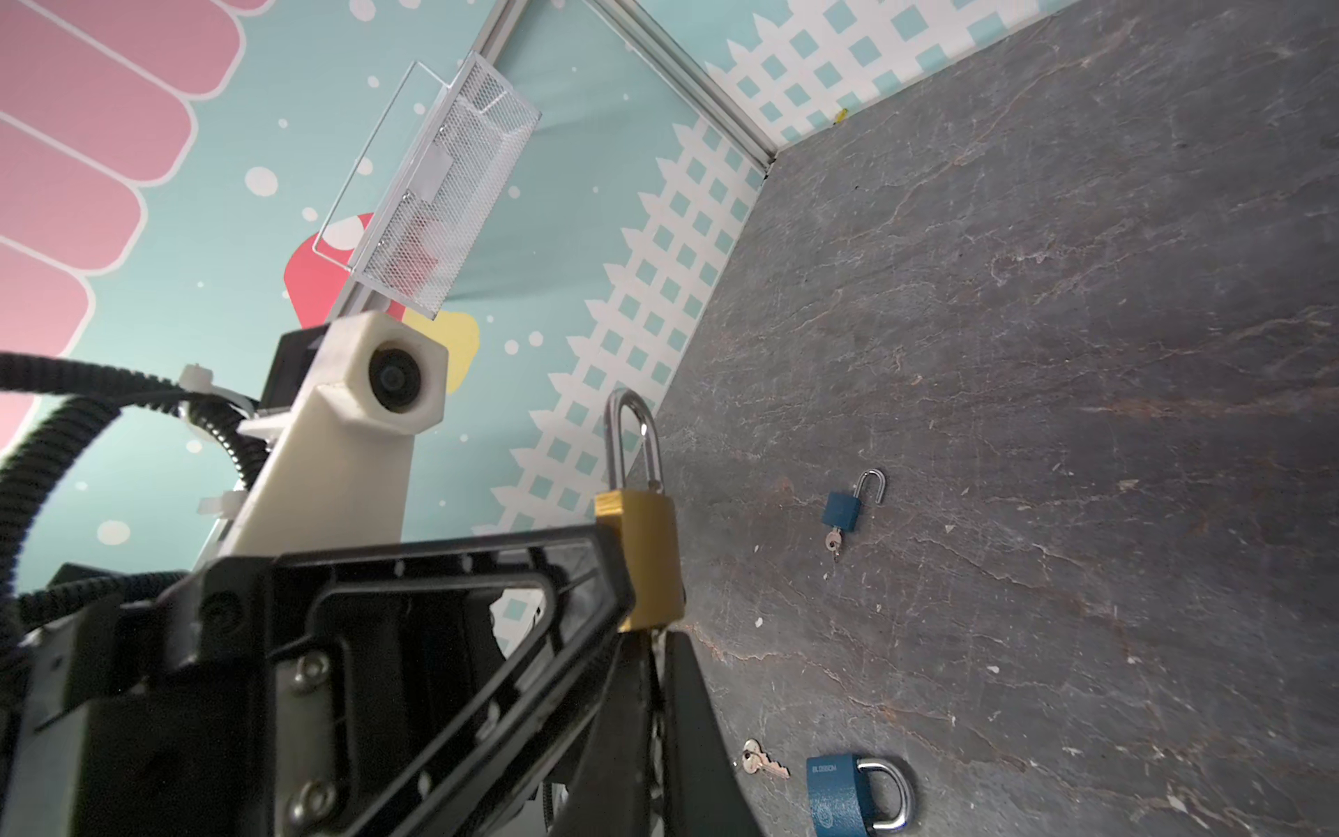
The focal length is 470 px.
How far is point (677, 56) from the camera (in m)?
0.706
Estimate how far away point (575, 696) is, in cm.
8.8
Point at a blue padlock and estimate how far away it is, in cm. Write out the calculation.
Position in the image: (844, 768)
Endpoints: (808, 795), (913, 795)
Size in the image = 913 − 808 = 105 px
Physical size ≈ 6.0 cm
Distance = focal length × physical size ÷ size in the image = 470 × 6.0 ÷ 105 = 26.9 cm
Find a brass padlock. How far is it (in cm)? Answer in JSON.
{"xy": [639, 513], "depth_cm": 9.4}
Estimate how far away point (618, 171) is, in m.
0.720
